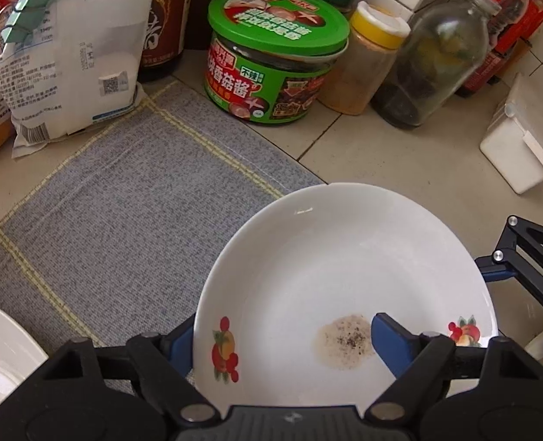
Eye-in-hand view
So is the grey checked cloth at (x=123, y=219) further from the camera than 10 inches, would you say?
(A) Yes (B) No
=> B
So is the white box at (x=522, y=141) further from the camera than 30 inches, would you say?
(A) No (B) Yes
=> A
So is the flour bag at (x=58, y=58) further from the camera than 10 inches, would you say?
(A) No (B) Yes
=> A
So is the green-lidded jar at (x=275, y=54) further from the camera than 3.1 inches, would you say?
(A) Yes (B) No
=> A
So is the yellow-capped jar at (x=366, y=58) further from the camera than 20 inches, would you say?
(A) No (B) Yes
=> A
